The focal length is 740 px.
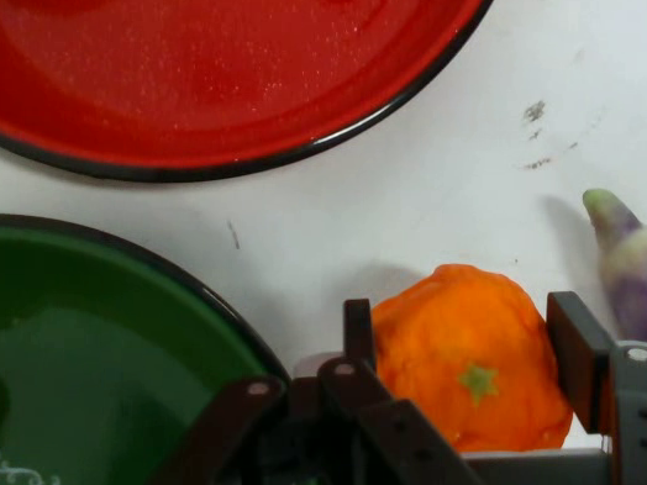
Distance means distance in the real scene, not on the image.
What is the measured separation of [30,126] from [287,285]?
0.098m

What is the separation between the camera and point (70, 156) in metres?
0.237

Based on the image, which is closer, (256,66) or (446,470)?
(446,470)

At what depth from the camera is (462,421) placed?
17.2 cm

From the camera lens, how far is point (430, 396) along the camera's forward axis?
0.567 feet

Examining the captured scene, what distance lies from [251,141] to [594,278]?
131mm

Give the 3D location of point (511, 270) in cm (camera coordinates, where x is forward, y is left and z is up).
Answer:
(26.7, -6.8, -1.0)

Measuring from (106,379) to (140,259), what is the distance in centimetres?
4.3

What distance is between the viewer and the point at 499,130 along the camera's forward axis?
277 millimetres

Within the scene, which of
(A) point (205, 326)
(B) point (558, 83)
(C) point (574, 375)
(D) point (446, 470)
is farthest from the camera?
(B) point (558, 83)

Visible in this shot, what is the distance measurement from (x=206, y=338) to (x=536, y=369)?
0.367 ft

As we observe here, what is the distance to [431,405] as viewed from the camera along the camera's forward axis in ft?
0.565

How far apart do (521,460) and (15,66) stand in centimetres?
22.7

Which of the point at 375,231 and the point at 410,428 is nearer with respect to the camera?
the point at 410,428

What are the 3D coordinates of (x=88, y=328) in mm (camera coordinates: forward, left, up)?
(253, 78, -29)

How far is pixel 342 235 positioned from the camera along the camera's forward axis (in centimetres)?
26.7

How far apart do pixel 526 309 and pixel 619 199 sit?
0.269 ft

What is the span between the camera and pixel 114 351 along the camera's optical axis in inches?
9.95

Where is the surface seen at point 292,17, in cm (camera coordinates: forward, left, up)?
(27.5, 1.1, 8.2)

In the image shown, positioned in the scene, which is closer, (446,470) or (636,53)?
(446,470)

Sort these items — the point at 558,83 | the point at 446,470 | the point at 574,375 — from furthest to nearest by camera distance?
the point at 558,83, the point at 574,375, the point at 446,470

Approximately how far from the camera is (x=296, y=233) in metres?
0.267

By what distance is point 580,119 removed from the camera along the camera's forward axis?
279mm
